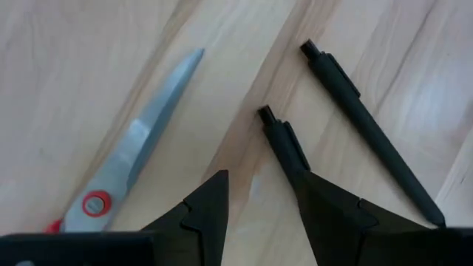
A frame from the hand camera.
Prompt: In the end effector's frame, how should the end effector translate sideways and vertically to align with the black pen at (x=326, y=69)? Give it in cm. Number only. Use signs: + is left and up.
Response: (-3.3, 4.6)

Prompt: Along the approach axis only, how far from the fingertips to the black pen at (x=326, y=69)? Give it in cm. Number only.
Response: 2.5

